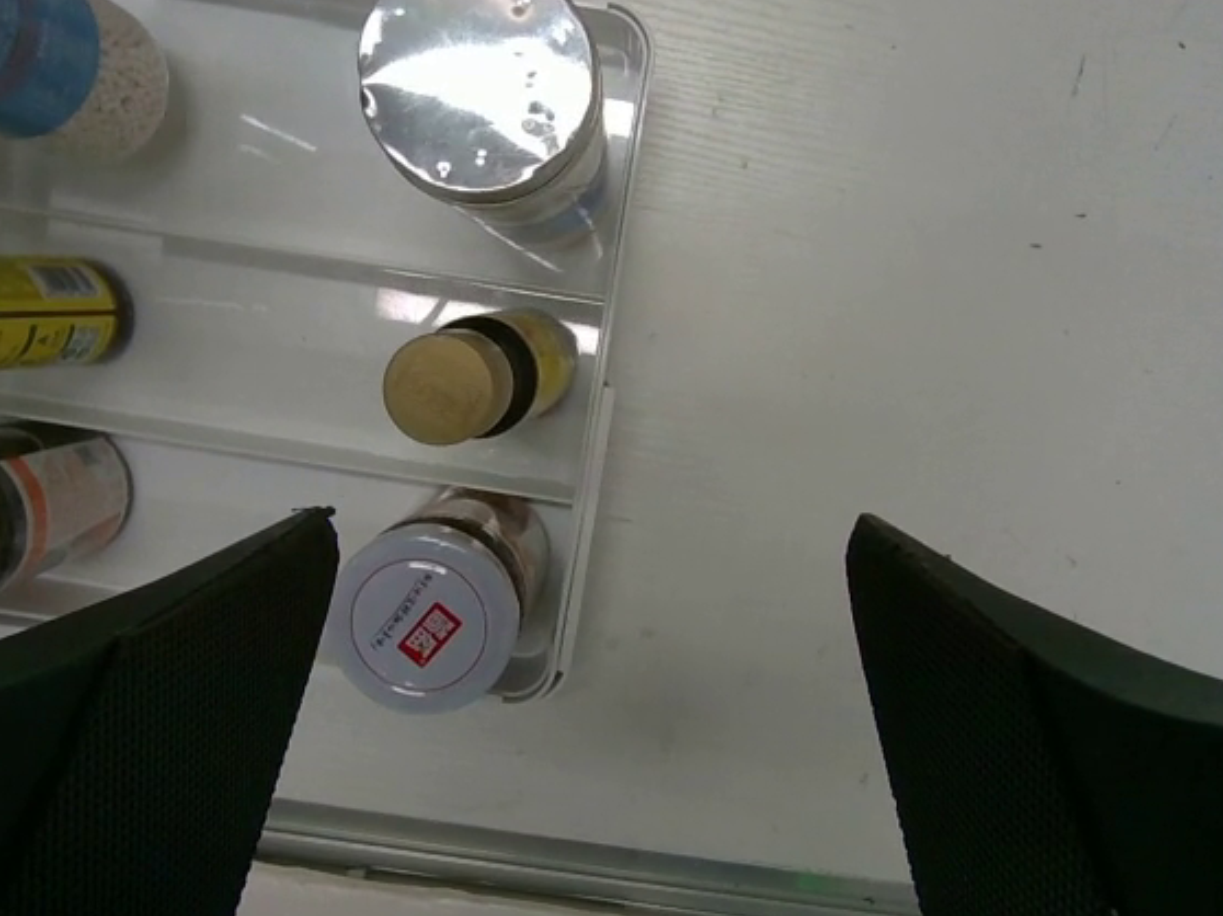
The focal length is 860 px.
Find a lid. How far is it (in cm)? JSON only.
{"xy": [476, 62], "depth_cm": 20.1}
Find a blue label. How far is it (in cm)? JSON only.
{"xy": [18, 73], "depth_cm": 24.7}
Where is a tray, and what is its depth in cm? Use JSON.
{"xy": [281, 261], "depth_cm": 35.6}
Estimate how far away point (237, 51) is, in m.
0.345
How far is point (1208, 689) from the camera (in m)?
0.077
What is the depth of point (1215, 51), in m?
0.346
